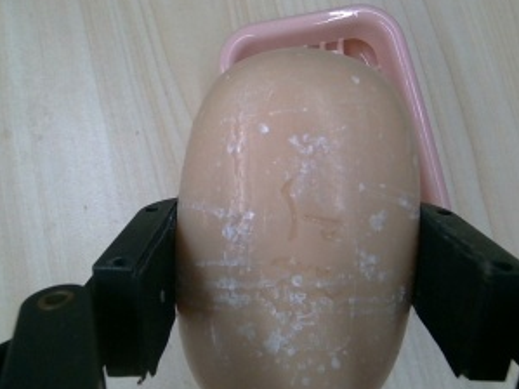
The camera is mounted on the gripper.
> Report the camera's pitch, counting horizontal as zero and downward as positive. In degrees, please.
83
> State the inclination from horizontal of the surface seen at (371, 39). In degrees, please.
36
